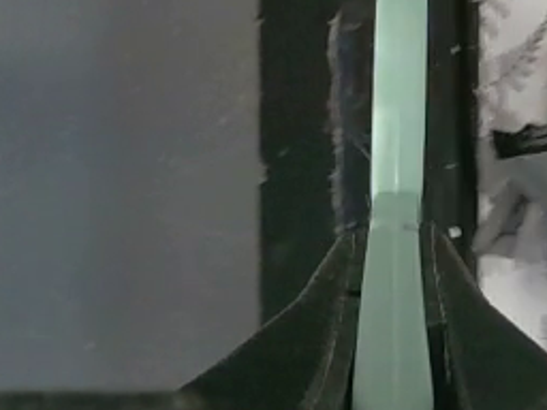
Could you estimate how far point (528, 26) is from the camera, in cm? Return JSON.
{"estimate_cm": 31.0}
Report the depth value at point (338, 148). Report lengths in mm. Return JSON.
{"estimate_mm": 386}
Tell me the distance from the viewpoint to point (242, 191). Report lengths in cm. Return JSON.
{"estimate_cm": 43.5}
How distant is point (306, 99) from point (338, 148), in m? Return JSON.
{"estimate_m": 0.032}
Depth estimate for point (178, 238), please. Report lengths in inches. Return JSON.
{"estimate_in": 18.7}
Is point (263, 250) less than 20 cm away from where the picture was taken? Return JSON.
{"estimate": false}
